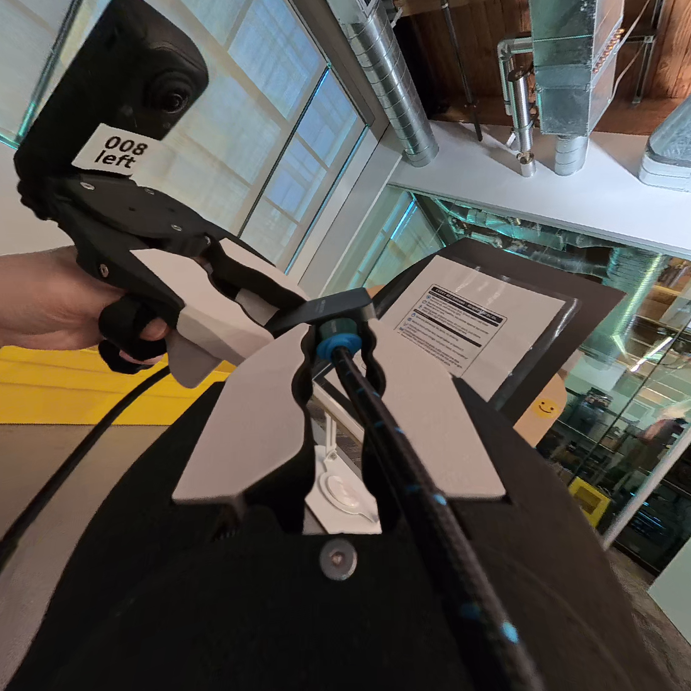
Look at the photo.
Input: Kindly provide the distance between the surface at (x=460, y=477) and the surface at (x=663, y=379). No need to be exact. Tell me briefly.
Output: Approximately 5.6m.
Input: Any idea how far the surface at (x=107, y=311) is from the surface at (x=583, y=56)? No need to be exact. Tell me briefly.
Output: 2.6m
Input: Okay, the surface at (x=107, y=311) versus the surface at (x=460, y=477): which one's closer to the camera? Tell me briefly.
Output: The surface at (x=460, y=477), it seems.
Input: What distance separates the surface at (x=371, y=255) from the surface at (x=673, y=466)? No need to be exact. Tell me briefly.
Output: They're about 4.9m apart.
